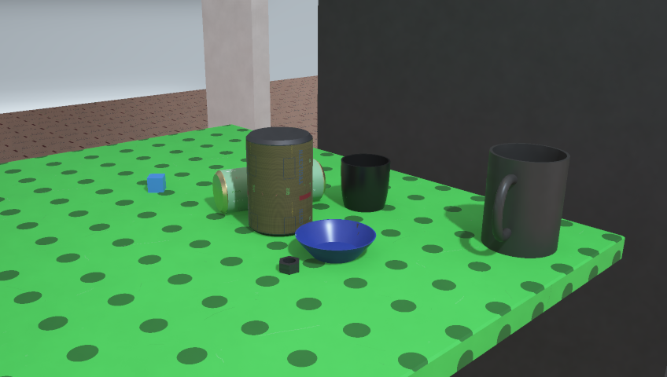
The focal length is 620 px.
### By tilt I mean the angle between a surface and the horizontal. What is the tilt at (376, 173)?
90°

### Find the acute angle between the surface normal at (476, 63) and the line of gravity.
90°

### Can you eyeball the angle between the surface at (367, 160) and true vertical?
0°

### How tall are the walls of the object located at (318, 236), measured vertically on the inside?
2.0 cm

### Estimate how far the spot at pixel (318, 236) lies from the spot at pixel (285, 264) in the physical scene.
7.9 cm

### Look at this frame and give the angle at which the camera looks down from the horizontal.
18°

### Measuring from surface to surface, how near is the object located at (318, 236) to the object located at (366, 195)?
8.2 cm

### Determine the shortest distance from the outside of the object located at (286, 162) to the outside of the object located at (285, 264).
6.9 cm

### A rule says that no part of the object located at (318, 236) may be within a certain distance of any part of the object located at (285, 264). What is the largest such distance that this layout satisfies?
1.3 cm

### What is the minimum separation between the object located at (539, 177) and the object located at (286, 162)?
19.0 cm

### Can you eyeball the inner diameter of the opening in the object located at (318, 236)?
8.1 cm

